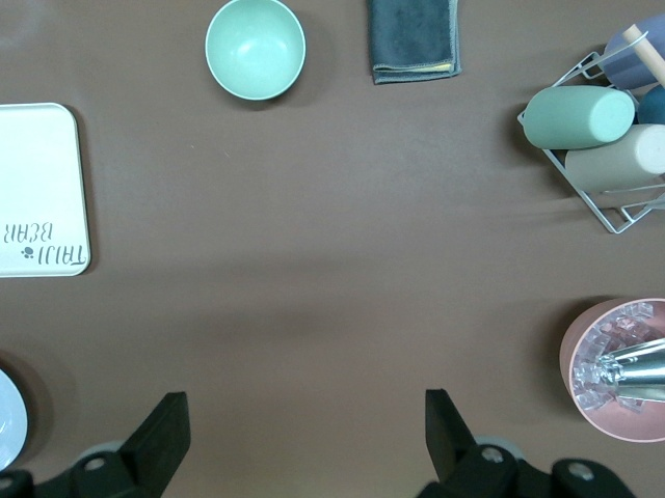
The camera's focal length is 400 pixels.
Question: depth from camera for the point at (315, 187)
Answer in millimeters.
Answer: about 603 mm

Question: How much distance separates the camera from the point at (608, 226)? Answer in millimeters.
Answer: about 581 mm

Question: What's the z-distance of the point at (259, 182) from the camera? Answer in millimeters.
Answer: about 607 mm

